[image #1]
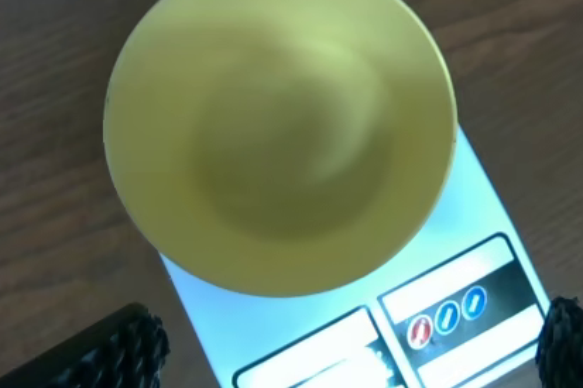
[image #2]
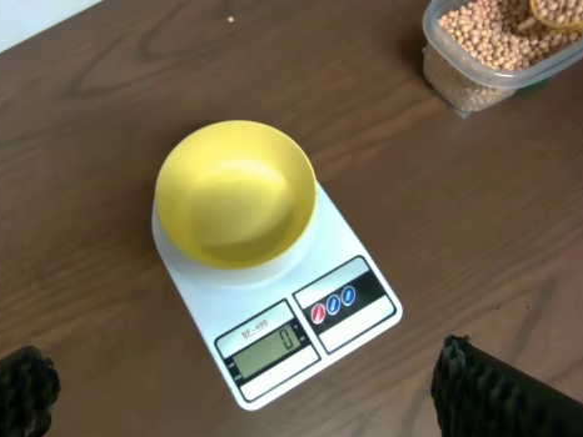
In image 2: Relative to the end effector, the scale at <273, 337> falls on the right.
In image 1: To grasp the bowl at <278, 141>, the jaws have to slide left.
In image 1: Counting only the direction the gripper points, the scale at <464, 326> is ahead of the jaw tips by 8.8cm.
